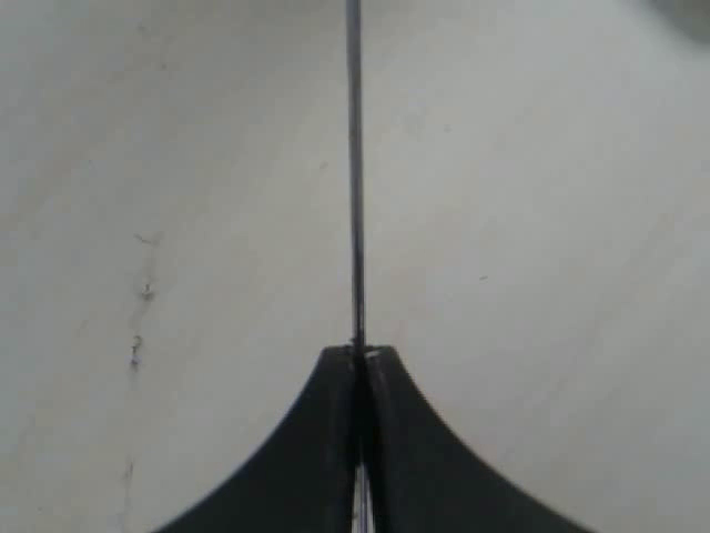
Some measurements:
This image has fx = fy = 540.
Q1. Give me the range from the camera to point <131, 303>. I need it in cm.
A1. Maybe 22.5 cm.

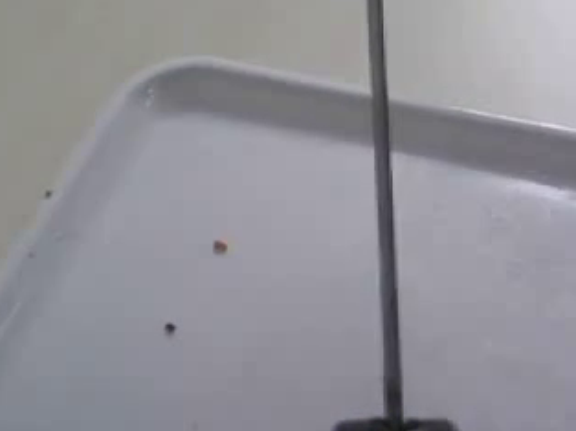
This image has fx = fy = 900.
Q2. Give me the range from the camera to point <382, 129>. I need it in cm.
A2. Maybe 32.2 cm.

